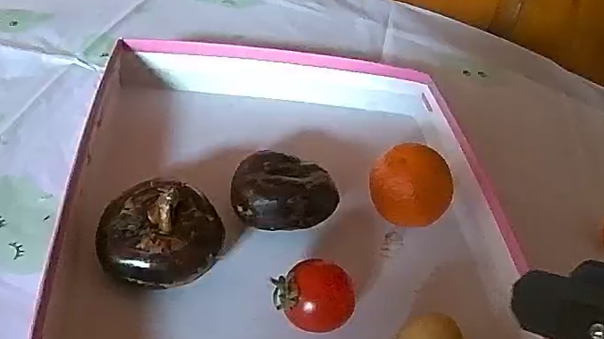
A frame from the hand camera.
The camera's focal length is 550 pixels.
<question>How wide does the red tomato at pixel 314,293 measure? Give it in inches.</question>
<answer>around 1.0 in</answer>
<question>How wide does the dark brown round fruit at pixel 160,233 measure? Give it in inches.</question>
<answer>around 1.9 in</answer>
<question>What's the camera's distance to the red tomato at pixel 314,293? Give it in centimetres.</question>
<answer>around 19.3 cm</answer>
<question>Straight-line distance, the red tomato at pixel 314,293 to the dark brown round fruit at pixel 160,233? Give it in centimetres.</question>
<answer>around 5.9 cm</answer>
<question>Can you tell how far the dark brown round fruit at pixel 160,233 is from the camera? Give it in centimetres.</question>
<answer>around 19.8 cm</answer>
